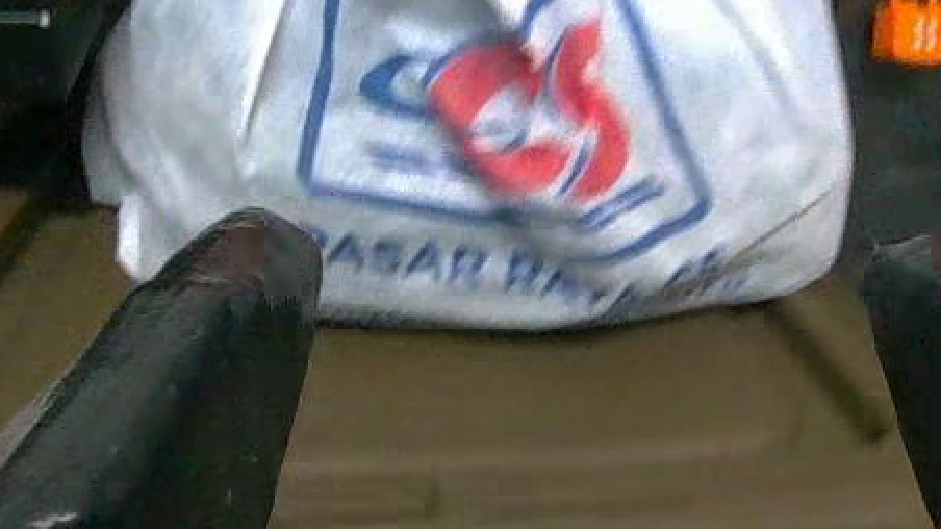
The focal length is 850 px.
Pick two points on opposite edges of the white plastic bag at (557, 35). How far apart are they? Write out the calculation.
True size ≈ 28.1 cm
Edges: (124, 15), (838, 49)
Size in the image = √((838 − 124)² + (49 − 15)²) = 715 px
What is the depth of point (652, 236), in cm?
30.5
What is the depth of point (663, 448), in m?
0.266
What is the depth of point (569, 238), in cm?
29.6
